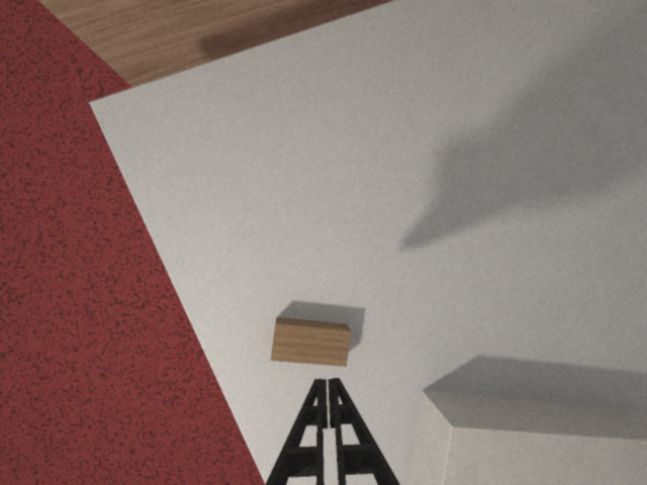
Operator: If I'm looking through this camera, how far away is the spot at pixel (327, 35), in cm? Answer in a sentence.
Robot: The range from the camera to the spot at pixel (327, 35) is 20.3 cm.
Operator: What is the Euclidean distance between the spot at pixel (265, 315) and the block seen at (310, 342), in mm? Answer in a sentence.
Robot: The segment joining the spot at pixel (265, 315) and the block seen at (310, 342) has a length of 39 mm.
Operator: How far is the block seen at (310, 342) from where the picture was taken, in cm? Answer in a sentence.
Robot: Relative to the camera, the block seen at (310, 342) sits at a depth of 19.3 cm.
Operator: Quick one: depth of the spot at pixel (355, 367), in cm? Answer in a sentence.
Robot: The spot at pixel (355, 367) appears at a camera distance of 21.4 cm.
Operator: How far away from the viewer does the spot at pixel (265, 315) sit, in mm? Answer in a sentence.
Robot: Looking through the camera, the spot at pixel (265, 315) is about 204 mm away.
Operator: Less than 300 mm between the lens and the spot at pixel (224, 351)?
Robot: yep
